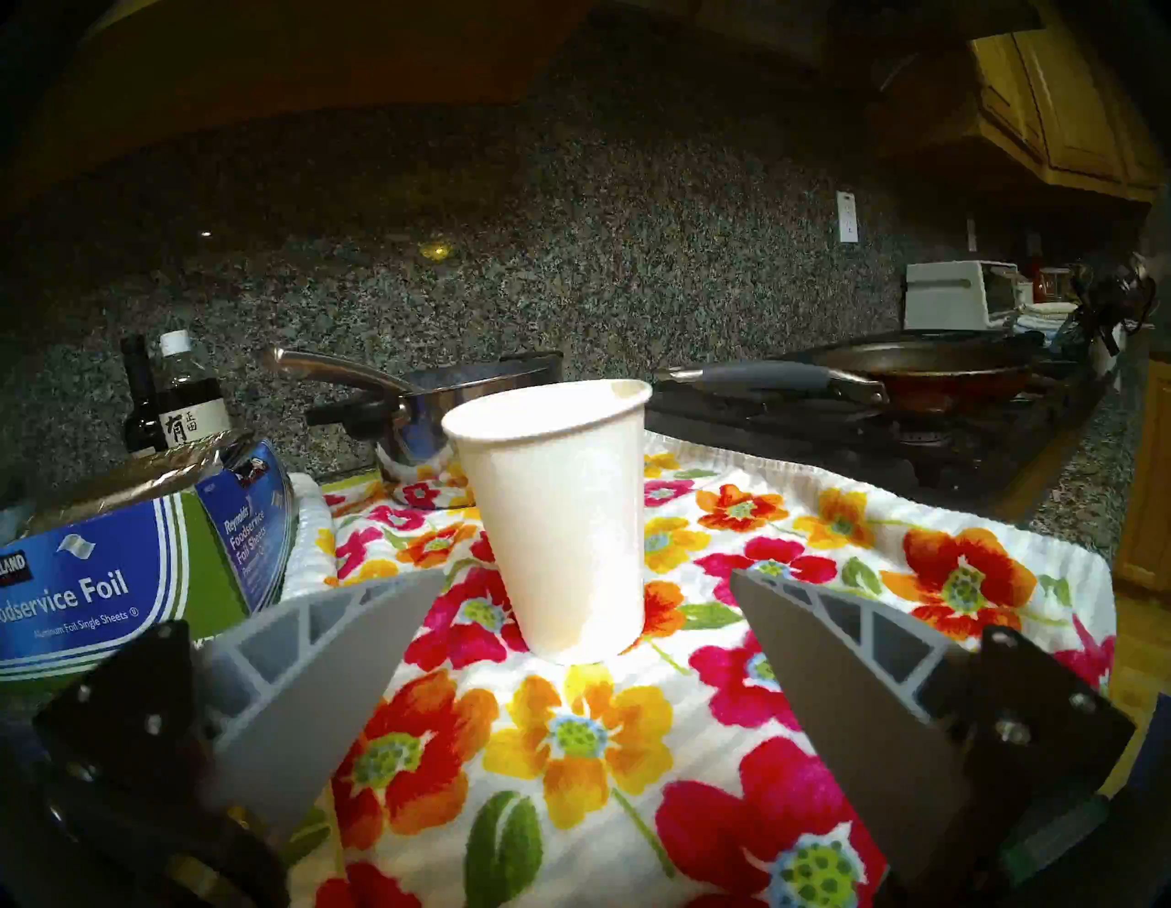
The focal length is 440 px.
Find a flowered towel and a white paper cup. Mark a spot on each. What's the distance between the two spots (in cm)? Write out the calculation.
Flowered towel: at (652, 777), depth ~ 12.9 cm
White paper cup: at (550, 455), depth ~ 14.3 cm
Difference in the image plane ~ 10.5 cm
Depth difference = 14.3 - 12.9 = 1.4 cm
Straight-line distance = sqrt(difference in the image plane**2 + depth difference**2) = sqrt(10.5**2 + 1.4**2) = 10.6 cm
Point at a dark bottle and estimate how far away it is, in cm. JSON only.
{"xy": [193, 411], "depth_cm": 38.1}
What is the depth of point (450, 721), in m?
0.16
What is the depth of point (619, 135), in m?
0.64
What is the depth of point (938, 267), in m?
0.96
